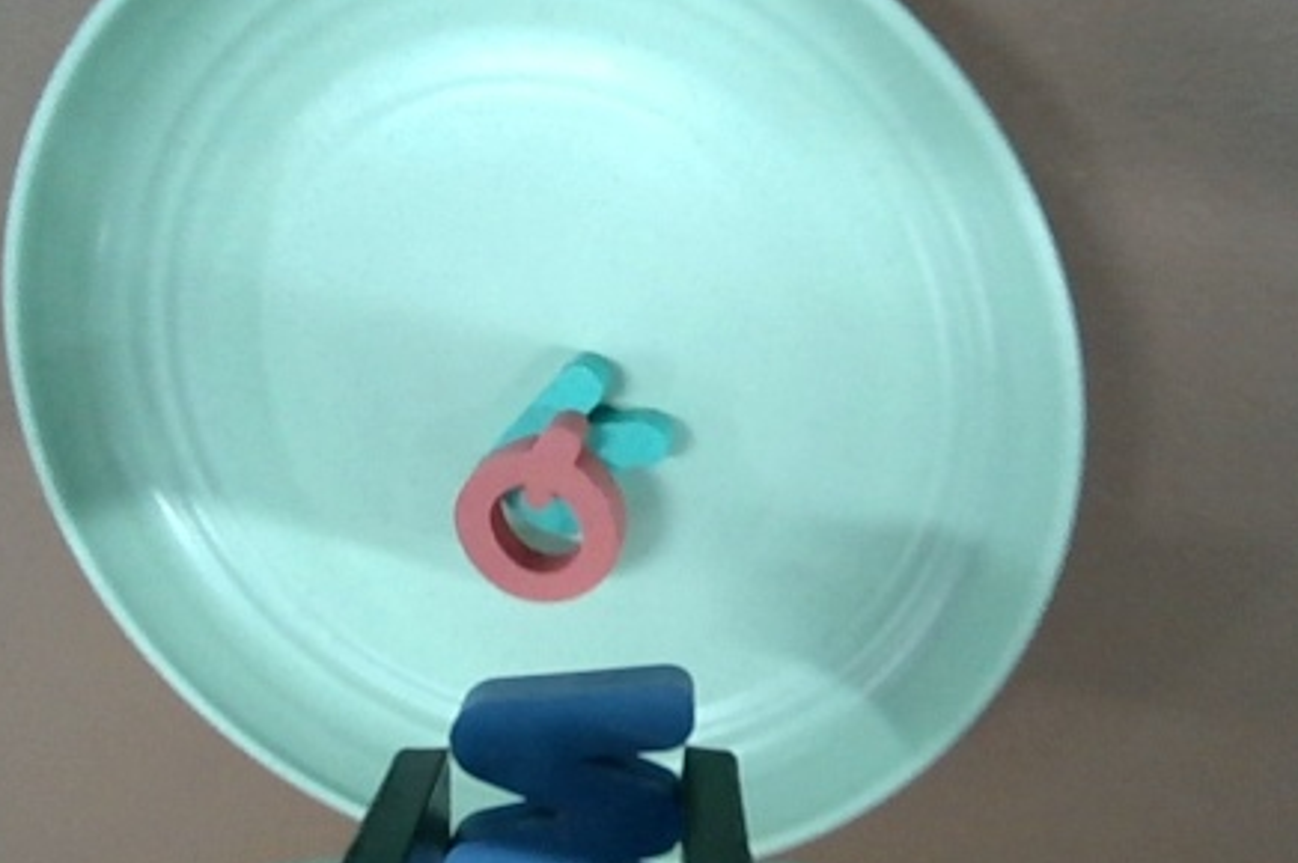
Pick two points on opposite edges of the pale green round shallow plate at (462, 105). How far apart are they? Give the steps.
Actual span ≈ 19.2 cm
Edge pixels: (6, 280), (1079, 380)
Apparent span = √((1079 − 6)² + (380 − 280)²) = 1078 px
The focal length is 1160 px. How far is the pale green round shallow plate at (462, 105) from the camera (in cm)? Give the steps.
Distance from the camera = focal length × actual span / apparent span = 1160 × 19.2 / 1078 = 20.7 cm
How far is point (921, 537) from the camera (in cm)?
21.5
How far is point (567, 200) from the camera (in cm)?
21.1
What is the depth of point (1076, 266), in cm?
20.1
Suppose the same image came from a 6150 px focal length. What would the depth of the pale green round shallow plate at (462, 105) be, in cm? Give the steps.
Distance from the camera = focal length × actual span / apparent span = 6150 × 19.2 / 1078 = 109.5 cm
